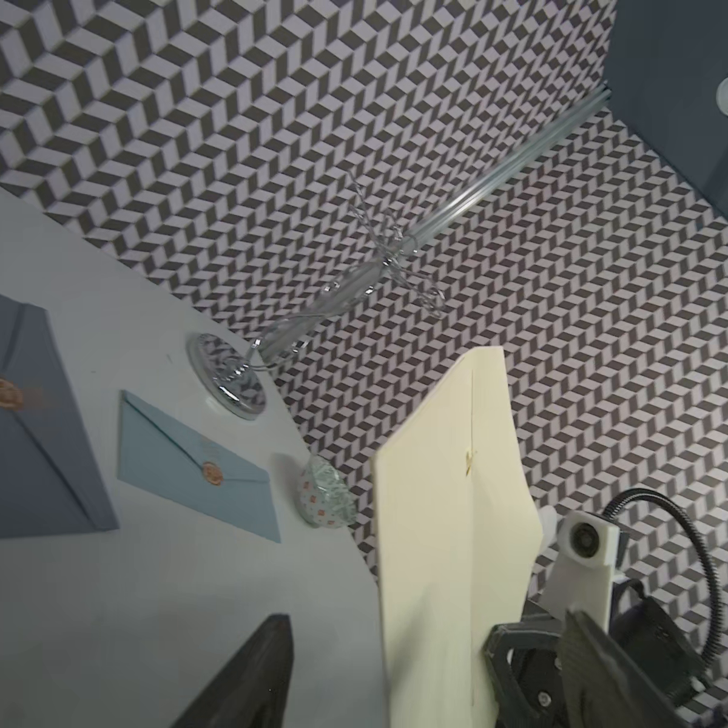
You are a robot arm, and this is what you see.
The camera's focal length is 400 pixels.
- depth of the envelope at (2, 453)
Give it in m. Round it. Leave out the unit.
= 0.28
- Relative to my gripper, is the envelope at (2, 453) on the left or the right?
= left
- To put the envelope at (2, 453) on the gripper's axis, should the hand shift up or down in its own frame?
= down
